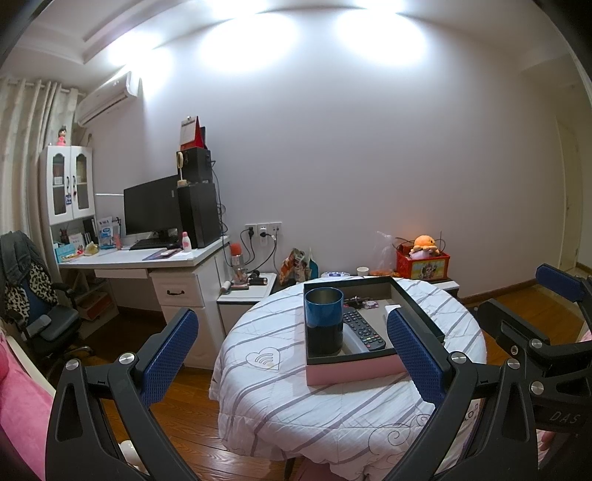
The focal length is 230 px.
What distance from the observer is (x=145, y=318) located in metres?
1.766

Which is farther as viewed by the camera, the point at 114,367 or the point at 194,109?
the point at 194,109

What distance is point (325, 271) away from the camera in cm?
150.5

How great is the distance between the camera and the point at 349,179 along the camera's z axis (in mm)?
1359

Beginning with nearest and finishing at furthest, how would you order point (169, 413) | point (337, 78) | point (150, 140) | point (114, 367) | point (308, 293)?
point (114, 367) → point (308, 293) → point (169, 413) → point (337, 78) → point (150, 140)

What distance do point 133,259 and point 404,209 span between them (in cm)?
172.9

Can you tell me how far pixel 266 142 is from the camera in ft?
4.446

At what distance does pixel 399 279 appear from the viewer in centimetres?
64.6

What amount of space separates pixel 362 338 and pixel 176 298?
100.1 cm

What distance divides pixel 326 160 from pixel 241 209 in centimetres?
63.5

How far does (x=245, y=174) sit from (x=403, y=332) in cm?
145.1

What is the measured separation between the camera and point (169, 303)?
107.7cm

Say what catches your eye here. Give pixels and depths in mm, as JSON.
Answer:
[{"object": "black remote", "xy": [365, 329], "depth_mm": 416}, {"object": "pink box", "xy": [352, 374], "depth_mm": 298}, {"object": "white desk", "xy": [147, 265], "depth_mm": 1034}, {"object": "blue cup", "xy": [323, 321], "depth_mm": 350}, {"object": "monitor", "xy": [151, 211], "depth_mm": 1366}, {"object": "round table", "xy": [266, 399], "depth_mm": 282}]

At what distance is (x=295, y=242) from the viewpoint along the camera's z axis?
148.6cm

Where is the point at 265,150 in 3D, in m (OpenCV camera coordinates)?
(-0.160, -0.591, 1.368)

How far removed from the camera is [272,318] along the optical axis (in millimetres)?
515

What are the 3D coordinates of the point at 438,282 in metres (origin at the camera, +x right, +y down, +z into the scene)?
(0.933, 0.249, 1.201)

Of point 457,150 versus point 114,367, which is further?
point 457,150
